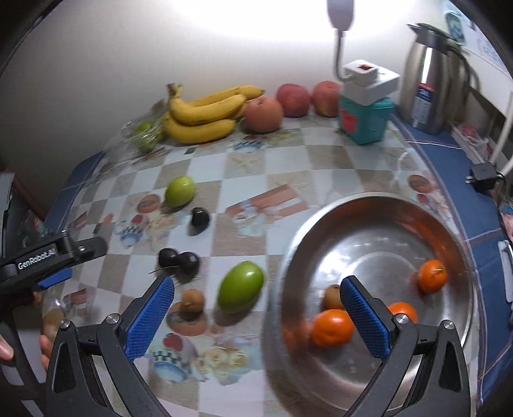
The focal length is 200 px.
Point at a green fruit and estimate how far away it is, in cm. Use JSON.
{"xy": [240, 290], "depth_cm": 16.7}
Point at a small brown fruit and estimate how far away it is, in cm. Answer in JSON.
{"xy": [332, 297], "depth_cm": 15.8}
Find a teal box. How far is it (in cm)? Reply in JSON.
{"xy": [365, 122], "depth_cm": 24.8}
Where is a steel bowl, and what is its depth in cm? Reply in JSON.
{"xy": [422, 231], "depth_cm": 17.5}
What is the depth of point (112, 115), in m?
0.422
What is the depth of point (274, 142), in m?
0.318
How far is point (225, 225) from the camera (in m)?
0.246
